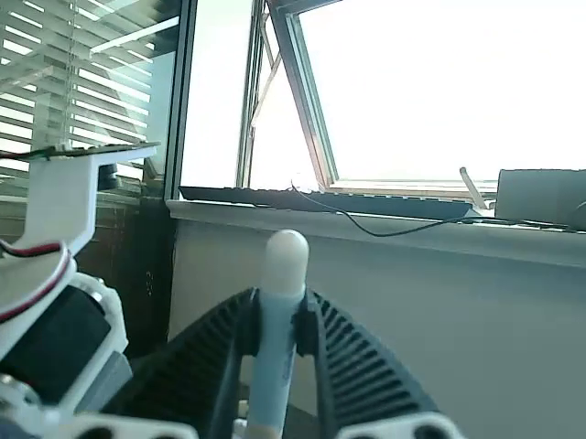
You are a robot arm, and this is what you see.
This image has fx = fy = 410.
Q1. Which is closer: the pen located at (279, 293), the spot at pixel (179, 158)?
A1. The pen located at (279, 293), I think.

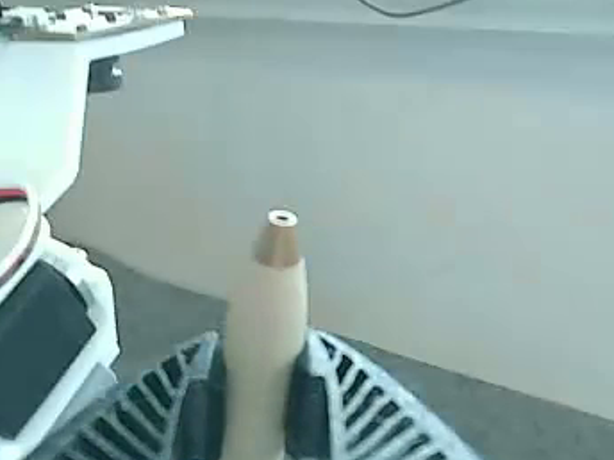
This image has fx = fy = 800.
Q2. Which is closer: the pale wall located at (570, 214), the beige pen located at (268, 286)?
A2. The beige pen, I think.

